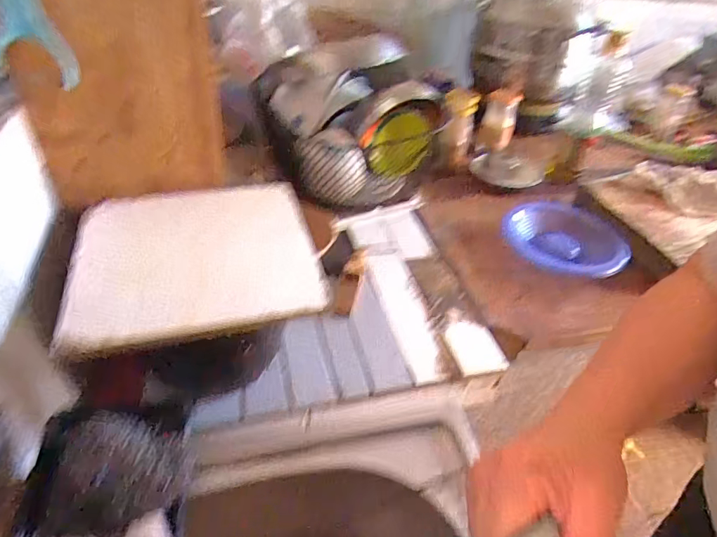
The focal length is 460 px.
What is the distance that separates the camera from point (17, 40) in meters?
0.36

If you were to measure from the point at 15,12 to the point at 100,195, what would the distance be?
0.570 ft

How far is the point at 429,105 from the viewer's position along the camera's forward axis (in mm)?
647

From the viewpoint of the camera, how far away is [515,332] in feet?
1.91

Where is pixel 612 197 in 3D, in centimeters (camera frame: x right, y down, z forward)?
(41.3, -11.5, 75.2)

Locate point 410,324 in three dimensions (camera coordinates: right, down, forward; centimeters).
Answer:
(6.5, 7.0, 58.1)

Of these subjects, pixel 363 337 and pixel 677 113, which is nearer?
pixel 363 337

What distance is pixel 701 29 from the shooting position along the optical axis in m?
1.35

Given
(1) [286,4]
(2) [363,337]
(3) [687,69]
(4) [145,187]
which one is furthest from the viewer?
(3) [687,69]

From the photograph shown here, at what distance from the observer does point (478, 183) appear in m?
0.84

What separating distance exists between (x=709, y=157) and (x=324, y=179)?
2.965 ft

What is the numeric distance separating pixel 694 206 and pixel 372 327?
56.8cm

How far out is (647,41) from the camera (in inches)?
50.94

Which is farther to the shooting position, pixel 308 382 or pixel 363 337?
pixel 363 337

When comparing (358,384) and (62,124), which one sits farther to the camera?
(358,384)

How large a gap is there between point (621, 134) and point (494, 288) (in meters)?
0.69

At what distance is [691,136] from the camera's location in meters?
1.09

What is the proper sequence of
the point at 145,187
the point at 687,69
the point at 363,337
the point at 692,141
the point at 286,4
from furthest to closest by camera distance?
1. the point at 687,69
2. the point at 692,141
3. the point at 286,4
4. the point at 363,337
5. the point at 145,187

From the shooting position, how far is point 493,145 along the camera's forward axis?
0.98 metres

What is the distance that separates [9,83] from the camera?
1.268 ft

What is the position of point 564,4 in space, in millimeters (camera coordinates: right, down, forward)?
(516, -661, 1159)

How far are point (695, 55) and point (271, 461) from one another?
1.48 metres

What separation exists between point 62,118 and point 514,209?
0.63 m
